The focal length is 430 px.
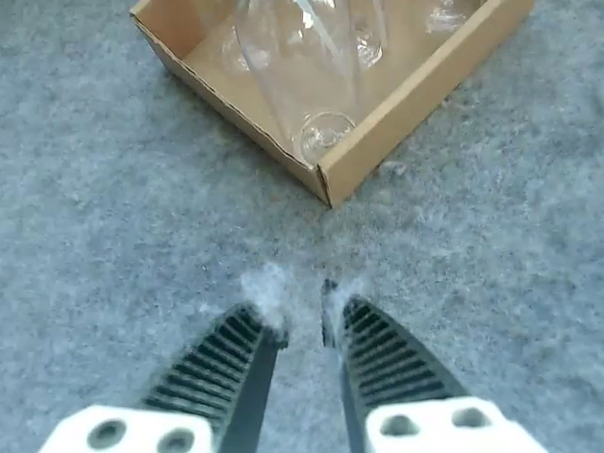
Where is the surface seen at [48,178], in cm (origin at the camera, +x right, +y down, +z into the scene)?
(-14.7, -2.8, 25.3)

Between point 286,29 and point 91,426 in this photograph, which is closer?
point 91,426

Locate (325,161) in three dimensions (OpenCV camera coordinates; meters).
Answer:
(0.009, -0.026, 0.174)

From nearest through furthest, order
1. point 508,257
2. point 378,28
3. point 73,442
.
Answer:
point 73,442 < point 508,257 < point 378,28

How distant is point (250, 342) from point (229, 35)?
0.212 metres

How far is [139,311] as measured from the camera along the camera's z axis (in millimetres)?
211

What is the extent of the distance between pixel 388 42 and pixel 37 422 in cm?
25.6

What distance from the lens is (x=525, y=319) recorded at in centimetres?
17.5

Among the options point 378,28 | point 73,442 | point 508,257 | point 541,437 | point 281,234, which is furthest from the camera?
point 378,28

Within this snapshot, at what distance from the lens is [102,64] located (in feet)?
0.908

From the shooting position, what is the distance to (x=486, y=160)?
0.199 meters

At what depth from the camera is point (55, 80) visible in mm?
281

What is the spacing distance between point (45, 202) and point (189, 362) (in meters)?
0.200

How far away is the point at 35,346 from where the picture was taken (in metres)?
0.216

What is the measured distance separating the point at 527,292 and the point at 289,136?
5.23 inches

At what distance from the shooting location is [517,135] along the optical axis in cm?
20.0

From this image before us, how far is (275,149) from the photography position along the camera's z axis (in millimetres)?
203

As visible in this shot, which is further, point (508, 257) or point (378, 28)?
point (378, 28)

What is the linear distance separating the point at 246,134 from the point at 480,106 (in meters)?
0.117

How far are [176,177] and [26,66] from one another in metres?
0.154

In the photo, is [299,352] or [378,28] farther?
[378,28]

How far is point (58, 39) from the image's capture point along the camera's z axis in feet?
0.966

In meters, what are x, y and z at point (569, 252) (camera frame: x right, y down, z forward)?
(0.111, 0.011, 0.180)
